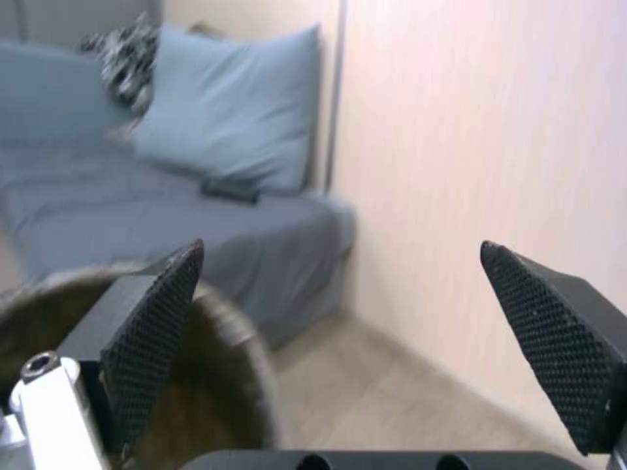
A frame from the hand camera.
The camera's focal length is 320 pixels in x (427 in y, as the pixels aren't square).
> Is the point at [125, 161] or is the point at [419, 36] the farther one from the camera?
point at [125, 161]
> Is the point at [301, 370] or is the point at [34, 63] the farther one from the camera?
point at [34, 63]
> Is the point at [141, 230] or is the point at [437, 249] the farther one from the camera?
point at [437, 249]
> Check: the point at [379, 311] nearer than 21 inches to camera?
No.
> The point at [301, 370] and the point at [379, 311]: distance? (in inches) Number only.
12.7
